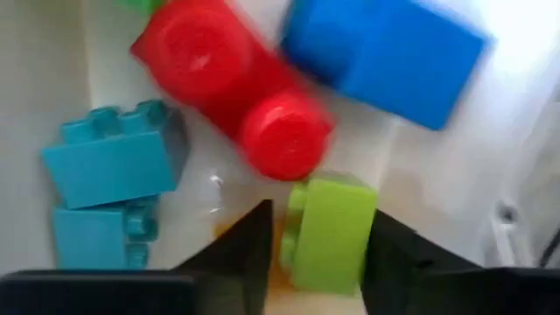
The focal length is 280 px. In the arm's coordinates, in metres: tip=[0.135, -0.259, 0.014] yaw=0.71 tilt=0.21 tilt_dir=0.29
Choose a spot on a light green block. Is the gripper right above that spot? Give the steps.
Light green block: pixel (328, 232)
Going straight down, the gripper lands at: (308, 209)
Gap right in the image ≈ -0.002 m
Gap up in the image ≈ 0.010 m (measured in the arm's xy plane; from this camera angle, the point appears below the landing spot)
Image right, in the arm's axes = (cos(yaw), sin(yaw)) = (cos(0.71), sin(0.71)) = (0.758, 0.652)
Image up, in the arm's axes = (-sin(yaw), cos(yaw)) = (-0.652, 0.758)
Move = gap right × image right + gap up × image up = -0.002 × (0.758, 0.652) + 0.010 × (-0.652, 0.758) = (-0.008, 0.006) m
New position = tip + move = (0.135, -0.259) + (-0.008, 0.006) = (0.127, -0.253) m
Length of the move = √((-0.008)² + 0.006²) = 0.010 m
Lined up (within 0.02 m)? 0.010 < 0.02, so yes
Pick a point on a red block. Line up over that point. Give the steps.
Red block: pixel (236, 87)
Going straight down, the gripper lands at: (308, 209)
Gap right in the image ≈ -0.025 m
Gap up in the image ≈ 0.049 m
Image right, in the arm's axes = (cos(yaw), sin(yaw)) = (cos(0.71), sin(0.71)) = (0.758, 0.652)
Image up, in the arm's axes = (-sin(yaw), cos(yaw)) = (-0.652, 0.758)
Move = gap right × image right + gap up × image up = -0.025 × (0.758, 0.652) + 0.049 × (-0.652, 0.758) = (-0.051, 0.021) m
New position = tip + move = (0.135, -0.259) + (-0.051, 0.021) = (0.084, -0.238) m
Length of the move = √((-0.051)² + 0.021²) = 0.055 m
Lined up already (within 0.02 m)? 0.055 ≥ 0.02, so no
